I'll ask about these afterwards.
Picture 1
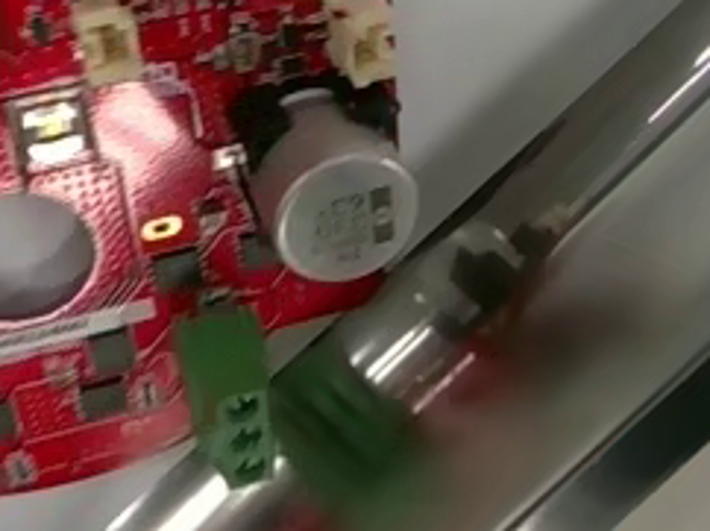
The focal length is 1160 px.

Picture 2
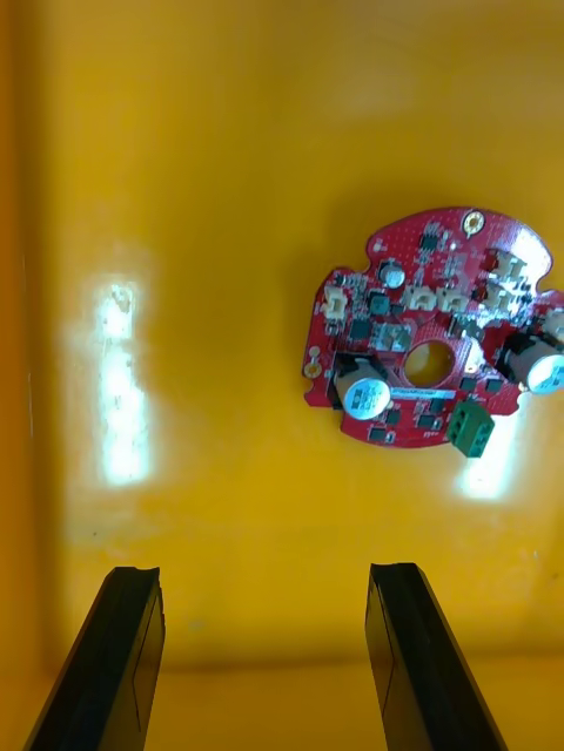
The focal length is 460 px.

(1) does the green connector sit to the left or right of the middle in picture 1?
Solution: left
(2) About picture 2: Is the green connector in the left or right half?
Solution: right
